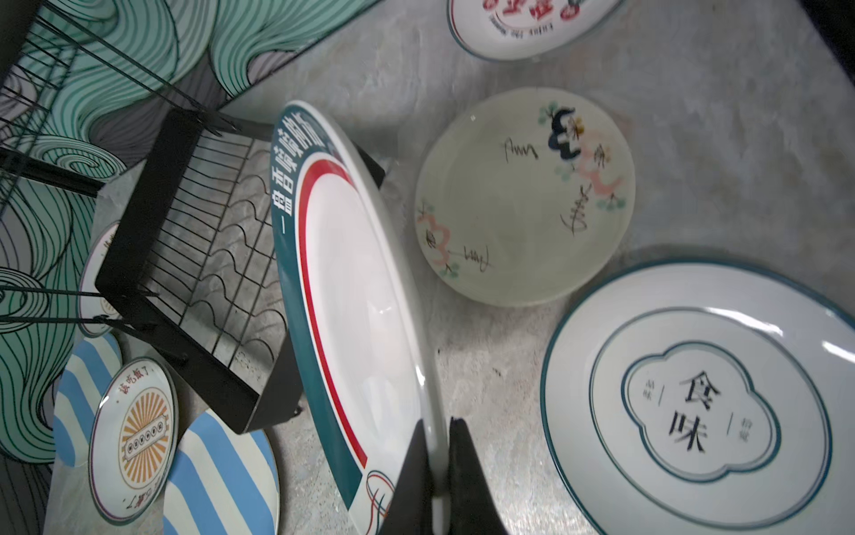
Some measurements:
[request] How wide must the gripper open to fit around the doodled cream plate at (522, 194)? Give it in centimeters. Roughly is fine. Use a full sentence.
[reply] The span of the doodled cream plate at (522, 194) from edge to edge is 20cm.
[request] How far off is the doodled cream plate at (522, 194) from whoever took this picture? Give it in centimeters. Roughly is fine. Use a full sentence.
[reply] The camera is separated from the doodled cream plate at (522, 194) by 29cm.
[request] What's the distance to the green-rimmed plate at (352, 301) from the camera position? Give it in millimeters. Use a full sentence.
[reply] The distance between the lens and the green-rimmed plate at (352, 301) is 162mm.
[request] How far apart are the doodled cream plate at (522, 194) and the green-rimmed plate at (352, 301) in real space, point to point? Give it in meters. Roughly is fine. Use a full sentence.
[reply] The segment joining the doodled cream plate at (522, 194) and the green-rimmed plate at (352, 301) has a length of 0.20m.
